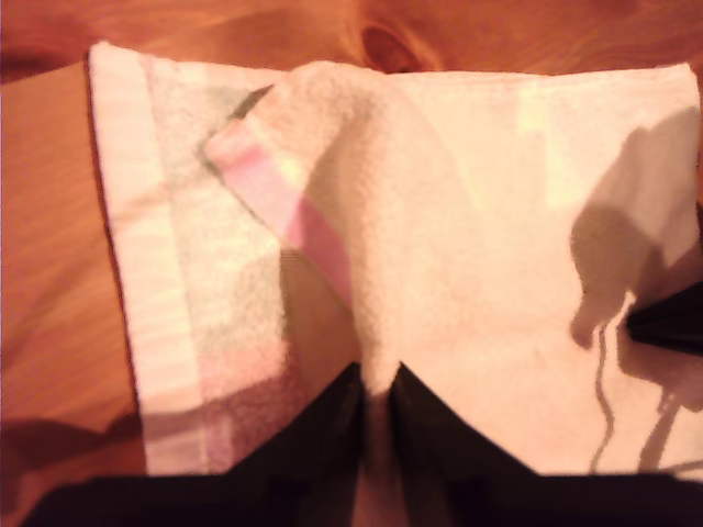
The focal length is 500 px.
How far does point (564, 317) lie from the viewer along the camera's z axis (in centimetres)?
19.9

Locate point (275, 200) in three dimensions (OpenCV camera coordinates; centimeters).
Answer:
(-2.5, -2.1, 13.9)

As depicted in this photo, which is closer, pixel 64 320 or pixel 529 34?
pixel 64 320

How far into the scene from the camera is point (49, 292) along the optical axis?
0.374 ft

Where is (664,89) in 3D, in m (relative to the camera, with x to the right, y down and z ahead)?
(0.140, -0.087, 0.234)

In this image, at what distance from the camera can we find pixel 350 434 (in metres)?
0.11

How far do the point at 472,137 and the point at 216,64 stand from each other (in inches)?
3.54

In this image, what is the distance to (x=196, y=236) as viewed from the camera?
0.13m

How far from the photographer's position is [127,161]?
121mm

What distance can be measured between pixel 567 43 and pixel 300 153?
0.13m

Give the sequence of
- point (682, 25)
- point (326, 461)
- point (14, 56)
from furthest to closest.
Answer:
1. point (682, 25)
2. point (14, 56)
3. point (326, 461)

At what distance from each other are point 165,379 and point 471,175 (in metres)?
0.12

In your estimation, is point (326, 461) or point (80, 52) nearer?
point (326, 461)

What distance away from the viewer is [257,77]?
138 mm

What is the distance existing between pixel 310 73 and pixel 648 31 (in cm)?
18.6

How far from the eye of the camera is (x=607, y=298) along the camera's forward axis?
21.2 centimetres

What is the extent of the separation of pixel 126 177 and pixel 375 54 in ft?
0.28

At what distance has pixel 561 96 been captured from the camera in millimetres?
200

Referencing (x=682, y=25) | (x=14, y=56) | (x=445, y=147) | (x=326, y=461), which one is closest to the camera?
(x=326, y=461)

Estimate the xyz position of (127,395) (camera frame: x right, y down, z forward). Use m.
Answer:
(-0.057, 0.030, 0.121)

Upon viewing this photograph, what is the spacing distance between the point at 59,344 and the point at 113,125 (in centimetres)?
5.3

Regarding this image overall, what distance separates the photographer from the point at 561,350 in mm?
196
